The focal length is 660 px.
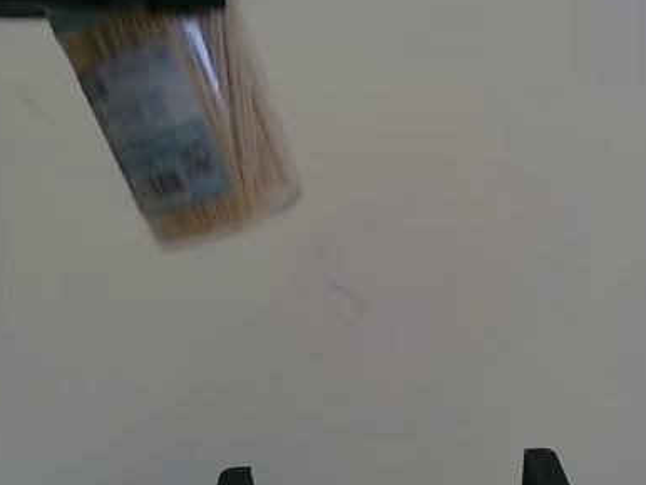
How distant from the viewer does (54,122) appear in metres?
0.644

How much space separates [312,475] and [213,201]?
0.333 metres

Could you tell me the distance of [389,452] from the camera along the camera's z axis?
44.1 cm

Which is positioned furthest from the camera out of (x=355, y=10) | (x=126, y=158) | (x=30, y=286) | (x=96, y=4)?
(x=30, y=286)

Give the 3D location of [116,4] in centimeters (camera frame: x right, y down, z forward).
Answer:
(-4.4, -5.1, 14.6)

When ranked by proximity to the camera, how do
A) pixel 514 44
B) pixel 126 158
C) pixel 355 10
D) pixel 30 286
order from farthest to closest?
pixel 30 286 > pixel 355 10 > pixel 514 44 > pixel 126 158

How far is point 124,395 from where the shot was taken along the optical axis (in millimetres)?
552

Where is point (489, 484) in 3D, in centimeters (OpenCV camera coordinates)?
(10.6, 15.5, 40.7)

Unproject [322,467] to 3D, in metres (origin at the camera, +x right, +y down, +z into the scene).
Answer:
(0.000, 0.160, 0.462)

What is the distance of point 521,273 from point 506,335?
4.2 cm

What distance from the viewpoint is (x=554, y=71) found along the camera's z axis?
43.2 cm

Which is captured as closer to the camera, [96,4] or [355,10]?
[96,4]

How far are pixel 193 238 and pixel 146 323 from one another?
38.9cm

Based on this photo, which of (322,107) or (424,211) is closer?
(424,211)

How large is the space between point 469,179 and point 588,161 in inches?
3.10

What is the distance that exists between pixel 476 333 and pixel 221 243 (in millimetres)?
219

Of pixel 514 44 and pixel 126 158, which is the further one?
pixel 514 44

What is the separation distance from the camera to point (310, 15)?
0.530 m

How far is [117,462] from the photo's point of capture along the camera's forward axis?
543mm

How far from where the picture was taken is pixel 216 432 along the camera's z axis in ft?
1.661

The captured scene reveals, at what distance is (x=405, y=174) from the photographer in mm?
472

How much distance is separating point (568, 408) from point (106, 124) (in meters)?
0.328

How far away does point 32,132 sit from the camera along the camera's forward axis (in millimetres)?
655
